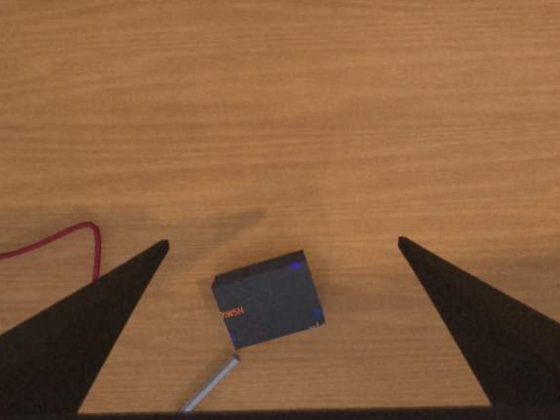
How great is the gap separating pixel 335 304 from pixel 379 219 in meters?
0.078

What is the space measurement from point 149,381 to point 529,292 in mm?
324

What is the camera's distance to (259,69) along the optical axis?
0.812ft

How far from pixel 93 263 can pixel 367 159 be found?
0.732ft

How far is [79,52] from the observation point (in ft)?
0.806

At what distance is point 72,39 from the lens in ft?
0.798

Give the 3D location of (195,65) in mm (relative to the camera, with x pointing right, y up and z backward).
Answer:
(-57, 99, -247)

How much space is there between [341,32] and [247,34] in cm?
6.3

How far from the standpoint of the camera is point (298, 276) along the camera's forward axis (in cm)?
26.4

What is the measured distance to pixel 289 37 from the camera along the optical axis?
0.242 metres

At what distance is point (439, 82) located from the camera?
249 mm

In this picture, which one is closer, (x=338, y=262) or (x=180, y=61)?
(x=180, y=61)

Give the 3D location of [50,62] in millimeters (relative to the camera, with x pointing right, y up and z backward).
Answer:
(-155, 100, -247)

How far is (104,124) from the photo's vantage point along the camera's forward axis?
0.258 metres

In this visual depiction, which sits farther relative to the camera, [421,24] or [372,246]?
[372,246]

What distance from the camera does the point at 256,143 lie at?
0.261 meters
